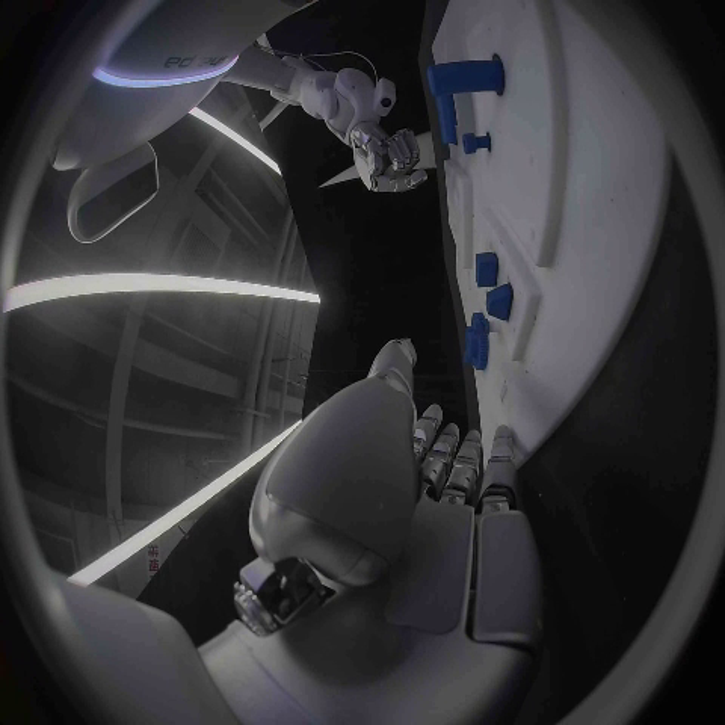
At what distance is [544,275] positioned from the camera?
0.076 metres

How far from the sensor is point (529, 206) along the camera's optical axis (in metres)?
0.068

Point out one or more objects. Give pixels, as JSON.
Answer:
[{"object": "board", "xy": [604, 227]}]

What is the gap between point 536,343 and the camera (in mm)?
91

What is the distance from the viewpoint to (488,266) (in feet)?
0.425

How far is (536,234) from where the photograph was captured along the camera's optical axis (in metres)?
0.067

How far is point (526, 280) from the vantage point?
0.293 ft

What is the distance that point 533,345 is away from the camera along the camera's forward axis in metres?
0.095

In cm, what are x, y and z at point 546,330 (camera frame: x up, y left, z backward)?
(1.3, -9.1, -8.0)

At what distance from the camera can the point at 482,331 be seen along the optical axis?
0.514ft
